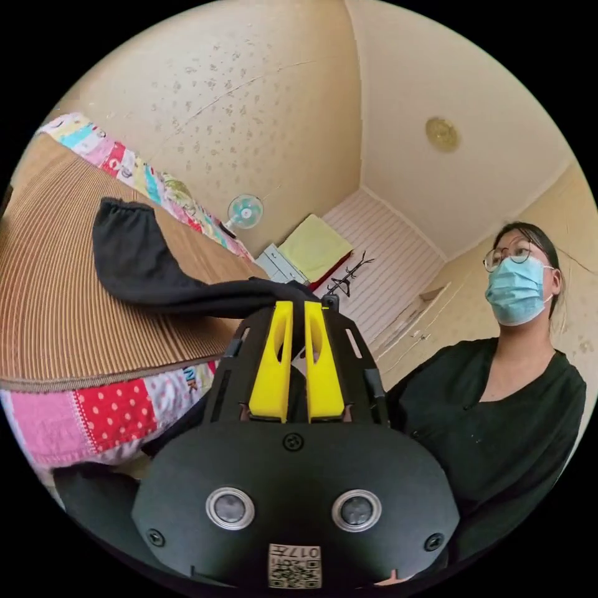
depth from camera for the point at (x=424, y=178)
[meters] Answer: ~1.96 meters
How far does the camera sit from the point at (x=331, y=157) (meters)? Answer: ~2.25 meters
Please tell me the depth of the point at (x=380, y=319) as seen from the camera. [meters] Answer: ~3.28 meters
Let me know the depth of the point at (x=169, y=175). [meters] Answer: ~1.06 meters
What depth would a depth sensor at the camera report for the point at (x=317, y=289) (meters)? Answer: ~3.36 meters
